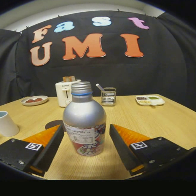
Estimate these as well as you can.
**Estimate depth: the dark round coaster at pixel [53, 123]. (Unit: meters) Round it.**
Its depth is about 0.36 m.

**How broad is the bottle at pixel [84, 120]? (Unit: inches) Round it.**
I'd say 3 in.

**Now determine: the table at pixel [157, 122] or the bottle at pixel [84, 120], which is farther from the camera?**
The table is the farther one.

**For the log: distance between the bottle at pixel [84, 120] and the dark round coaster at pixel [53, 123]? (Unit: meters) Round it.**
About 0.27 m.

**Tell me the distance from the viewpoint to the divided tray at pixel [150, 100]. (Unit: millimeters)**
Close to 469 mm.

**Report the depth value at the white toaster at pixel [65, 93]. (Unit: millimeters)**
Depth: 533 mm.

